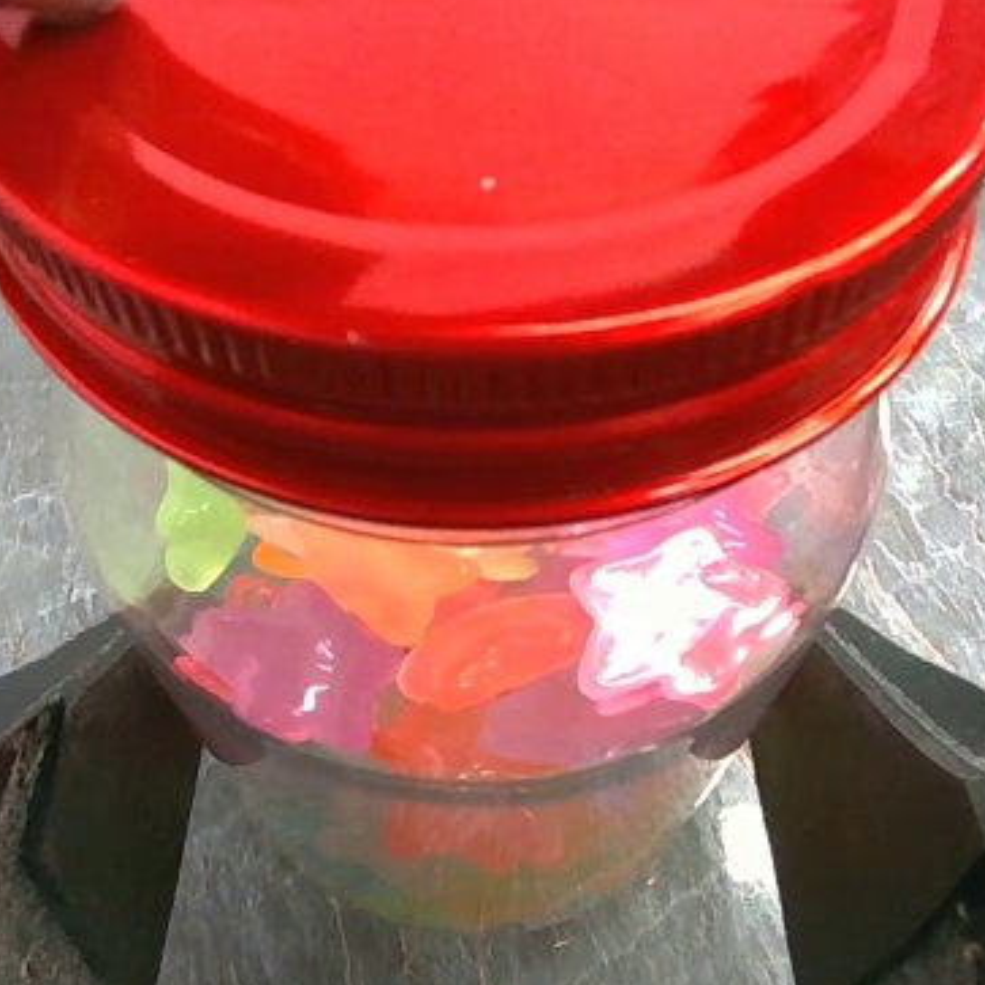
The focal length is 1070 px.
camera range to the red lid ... 50 mm.
